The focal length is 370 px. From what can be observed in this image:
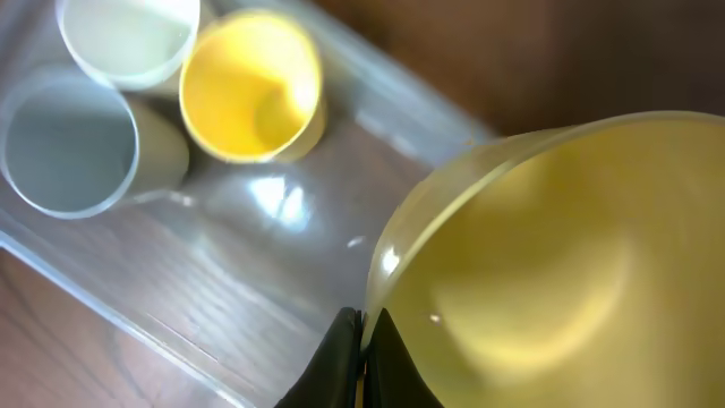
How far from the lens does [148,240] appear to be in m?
0.286

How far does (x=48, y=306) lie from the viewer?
0.289 metres

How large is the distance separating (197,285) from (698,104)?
411mm

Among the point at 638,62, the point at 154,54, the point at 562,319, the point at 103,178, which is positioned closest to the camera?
the point at 562,319

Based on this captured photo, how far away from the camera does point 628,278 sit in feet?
0.423

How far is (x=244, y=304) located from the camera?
0.945 feet

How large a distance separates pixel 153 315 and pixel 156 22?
0.215 meters

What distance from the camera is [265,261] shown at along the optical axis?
0.286 meters

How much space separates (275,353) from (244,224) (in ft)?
0.342

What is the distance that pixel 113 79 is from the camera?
193 millimetres

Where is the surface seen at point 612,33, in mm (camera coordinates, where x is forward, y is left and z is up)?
(277, -193, 129)

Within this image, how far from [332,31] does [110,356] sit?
1.017 ft

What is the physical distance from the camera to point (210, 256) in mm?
286

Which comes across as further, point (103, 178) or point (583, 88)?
point (583, 88)

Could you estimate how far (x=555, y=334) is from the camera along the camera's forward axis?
135 millimetres

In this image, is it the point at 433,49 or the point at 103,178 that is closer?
the point at 103,178

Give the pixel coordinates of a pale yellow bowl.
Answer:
(544, 261)

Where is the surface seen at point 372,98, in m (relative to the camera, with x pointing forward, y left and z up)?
(0.280, -0.010, 0.080)
